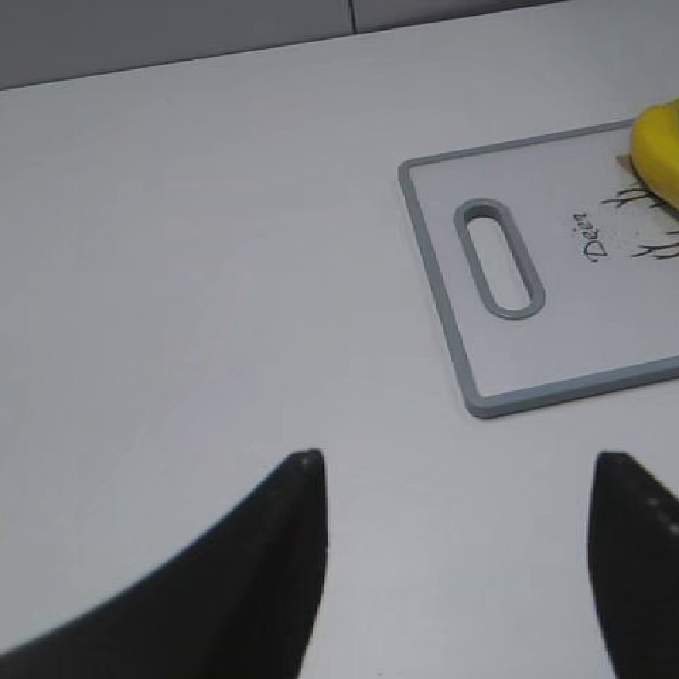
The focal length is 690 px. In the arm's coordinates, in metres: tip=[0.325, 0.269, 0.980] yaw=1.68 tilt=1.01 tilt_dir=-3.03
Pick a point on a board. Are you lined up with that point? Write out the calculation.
Board: at (608, 384)
Where the gripper would land if it went straight down: below the picture
Gap right in the picture ≈ 0.089 m
Gap up in the picture ≈ 0.161 m
Picture right, in the arm's axes = (cos(yaw), sin(yaw)) = (cos(1.68), sin(1.68)) = (-0.109, 0.994)
Picture up, in the arm's axes = (-sin(yaw), cos(yaw)) = (-0.994, -0.109)
Move = gap right × picture right + gap up × picture up = 0.089 × (-0.109, 0.994) + 0.161 × (-0.994, -0.109) = (-0.170, 0.071) m
New position = tip + move = (0.325, 0.269) + (-0.170, 0.071) = (0.155, 0.340) m
Length of the move = √((-0.170)² + 0.071²) = 0.184 m
Lined up (within 0.02 m)? 0.184 ≥ 0.02, so no
